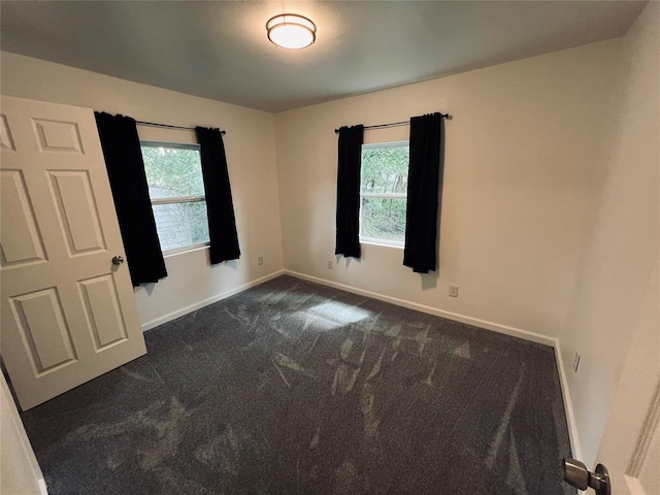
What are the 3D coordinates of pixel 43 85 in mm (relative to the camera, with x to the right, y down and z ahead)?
(-2120, -1203, 1968)

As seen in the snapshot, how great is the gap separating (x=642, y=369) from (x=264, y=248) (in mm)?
3729

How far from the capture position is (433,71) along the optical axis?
2293 millimetres

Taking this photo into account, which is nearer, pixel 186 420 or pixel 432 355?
pixel 186 420

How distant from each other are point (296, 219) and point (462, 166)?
223 cm

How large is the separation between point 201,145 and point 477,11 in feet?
8.63

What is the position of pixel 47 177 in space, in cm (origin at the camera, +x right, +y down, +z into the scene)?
(-185, -46, 174)

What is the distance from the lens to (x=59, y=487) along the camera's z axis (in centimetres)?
132

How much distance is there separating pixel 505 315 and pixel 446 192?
129 cm

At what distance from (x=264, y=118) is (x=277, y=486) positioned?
3741 mm

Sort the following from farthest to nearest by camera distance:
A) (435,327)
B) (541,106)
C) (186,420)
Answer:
1. (435,327)
2. (541,106)
3. (186,420)

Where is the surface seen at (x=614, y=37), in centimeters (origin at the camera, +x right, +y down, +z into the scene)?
(186, -137, 174)

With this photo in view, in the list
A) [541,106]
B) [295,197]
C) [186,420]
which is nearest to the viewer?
[186,420]

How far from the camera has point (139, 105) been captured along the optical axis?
246cm

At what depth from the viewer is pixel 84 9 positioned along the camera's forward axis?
1.41 metres

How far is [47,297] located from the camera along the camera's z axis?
181 cm

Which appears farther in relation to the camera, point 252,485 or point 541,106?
point 541,106

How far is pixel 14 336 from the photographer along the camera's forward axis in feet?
5.60

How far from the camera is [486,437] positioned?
1528mm

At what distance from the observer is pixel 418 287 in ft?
9.73

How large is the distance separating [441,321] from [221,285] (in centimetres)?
263

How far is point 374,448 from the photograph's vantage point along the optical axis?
1484 millimetres

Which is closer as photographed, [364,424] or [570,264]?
[364,424]
